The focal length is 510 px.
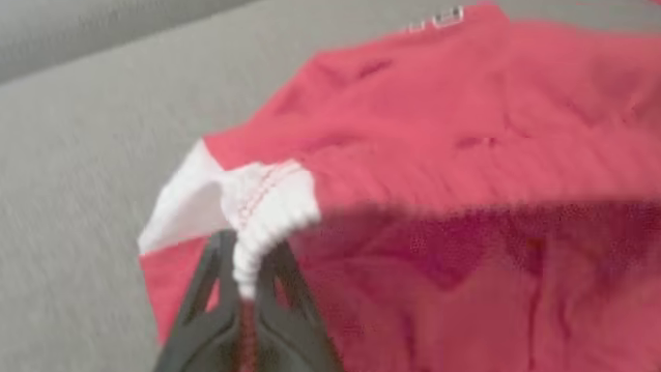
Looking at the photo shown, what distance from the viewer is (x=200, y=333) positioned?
0.248 ft

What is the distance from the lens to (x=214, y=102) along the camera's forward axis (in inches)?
10.07

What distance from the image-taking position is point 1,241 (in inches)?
7.18

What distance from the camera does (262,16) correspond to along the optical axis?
33.9 centimetres

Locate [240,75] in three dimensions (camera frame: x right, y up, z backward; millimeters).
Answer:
(-49, 61, -275)

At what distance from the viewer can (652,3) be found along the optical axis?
344 mm

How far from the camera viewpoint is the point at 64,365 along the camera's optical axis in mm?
147

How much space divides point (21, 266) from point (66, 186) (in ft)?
0.149

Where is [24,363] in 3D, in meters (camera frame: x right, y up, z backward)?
(-0.098, -0.057, -0.147)

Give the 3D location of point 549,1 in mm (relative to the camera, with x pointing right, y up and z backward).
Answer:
(135, 115, -344)

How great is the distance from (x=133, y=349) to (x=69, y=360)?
2.1 cm

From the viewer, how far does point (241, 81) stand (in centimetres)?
27.0

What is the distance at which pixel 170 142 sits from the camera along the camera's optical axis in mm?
230

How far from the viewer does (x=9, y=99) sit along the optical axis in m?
0.263

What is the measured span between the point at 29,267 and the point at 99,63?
161 mm

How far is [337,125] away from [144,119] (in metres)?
0.140

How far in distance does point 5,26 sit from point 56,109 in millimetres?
236

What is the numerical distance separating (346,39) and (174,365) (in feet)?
0.859
